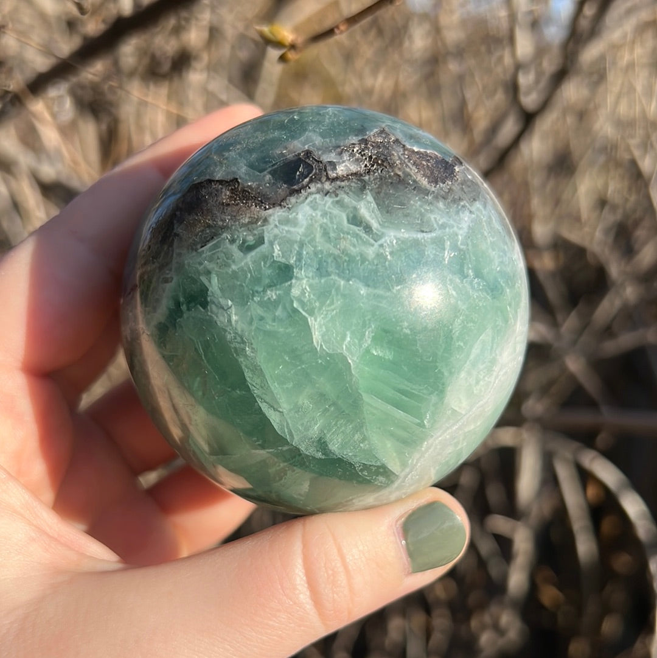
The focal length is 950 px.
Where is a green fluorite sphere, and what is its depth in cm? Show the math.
Pixel: (323, 310)
Edges: (199, 469), (448, 149)
Size in the image = √((448 - 199)² + (469 - 149)²) = 405 px
Actual size ≈ 7.1 cm
Distance from the camera = focal length × actual size / size in the image = 950 × 7.1 / 405 = 16.7 cm
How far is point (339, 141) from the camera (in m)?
0.171
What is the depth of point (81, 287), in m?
0.214
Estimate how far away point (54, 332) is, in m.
0.212
